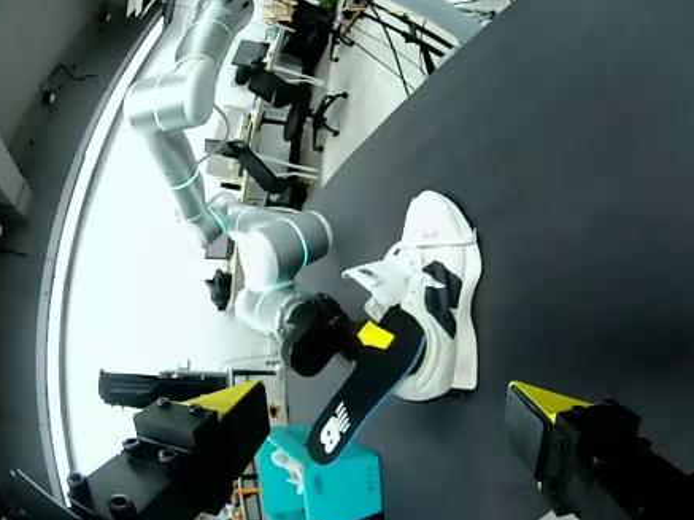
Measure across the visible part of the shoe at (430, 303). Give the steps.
True span ≈ 22.1 cm
Edges: (402, 237), (468, 391)
Span in pixels = sqrt((468 - 402)^2 + (391 - 237)^2) = 168 px
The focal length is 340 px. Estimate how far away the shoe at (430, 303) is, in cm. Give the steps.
Depth = focal length * true span / span in pixels = 340 * 22.1 / 168 = 44.7 cm
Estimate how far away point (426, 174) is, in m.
0.56
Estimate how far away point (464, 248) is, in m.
0.43
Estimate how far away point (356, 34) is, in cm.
318.3
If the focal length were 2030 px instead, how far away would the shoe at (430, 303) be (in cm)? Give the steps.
Depth = focal length * true span / span in pixels = 2030 * 22.1 / 168 = 267.0 cm
